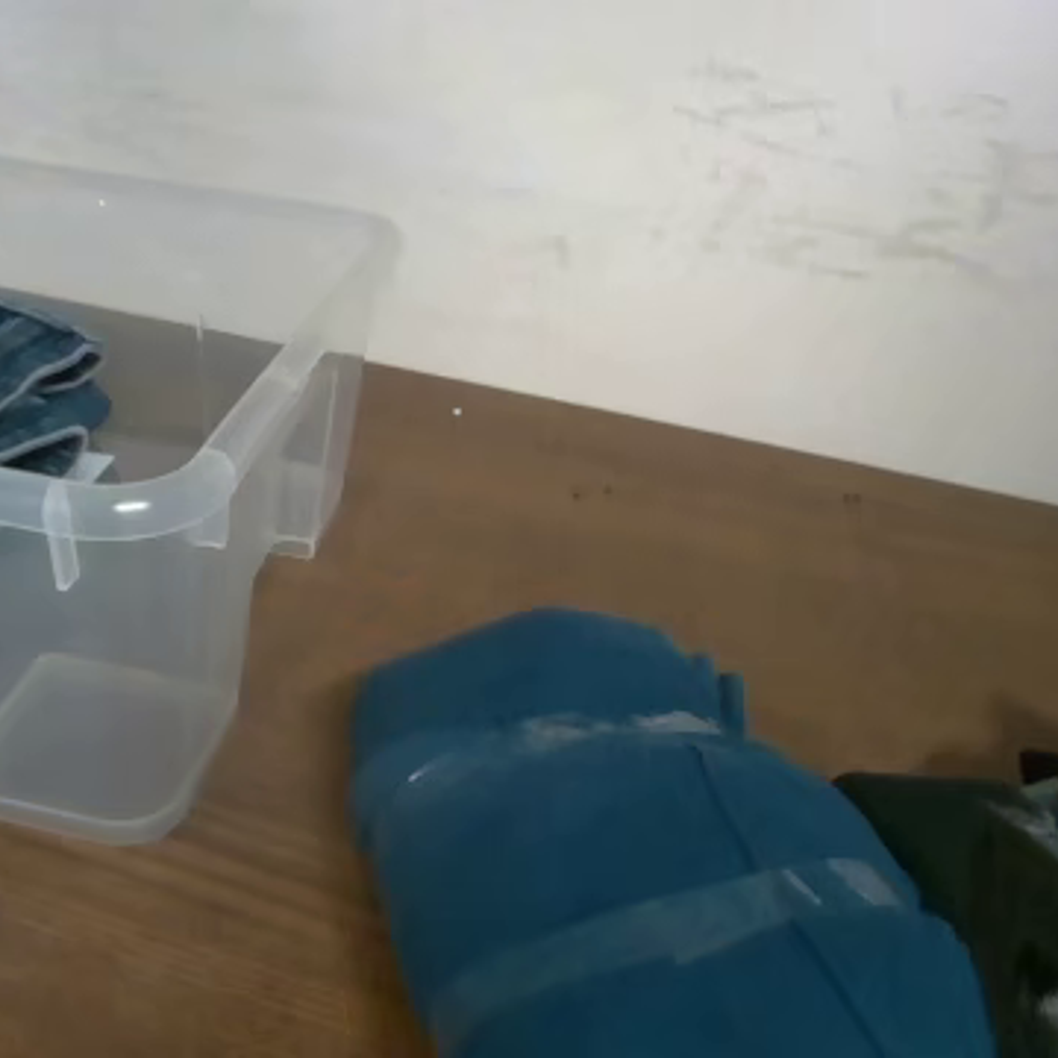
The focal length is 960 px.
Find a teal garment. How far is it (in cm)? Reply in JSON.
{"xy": [650, 897], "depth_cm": 22.5}
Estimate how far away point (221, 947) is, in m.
0.27
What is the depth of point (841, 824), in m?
0.24
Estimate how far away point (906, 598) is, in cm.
47.4
